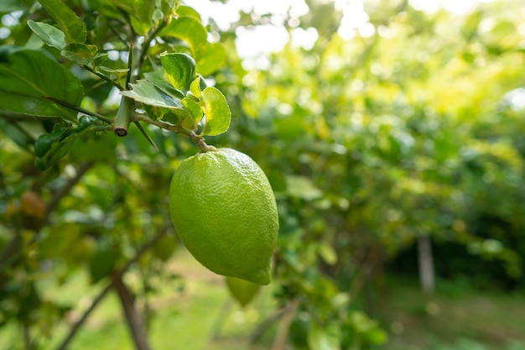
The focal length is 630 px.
Along the viewing direction, how far away is the green leaf at (x=197, y=42)? 0.429 m
Looking at this photo, what's the depth of the spot at pixel (x=186, y=227)? 0.368 m
How far does the camera sit from the fruit stem at (x=178, y=131)? 0.361 m
Can you estimate how far the green lemon at (x=225, y=214) is from the thin twig at (x=102, y=76)? 0.104 m
Estimate the camera's range to the thin twig at (x=102, y=76). 0.349 m
Distance of the dark green leaf at (x=152, y=95) from the lens? 0.335 m
Please estimate how far the spot at pixel (x=15, y=104) lies from the dark green leaf at (x=152, y=95). 0.089 m
How far does the green lemon at (x=225, y=214) lie from the point of view of this shot? 0.365 m
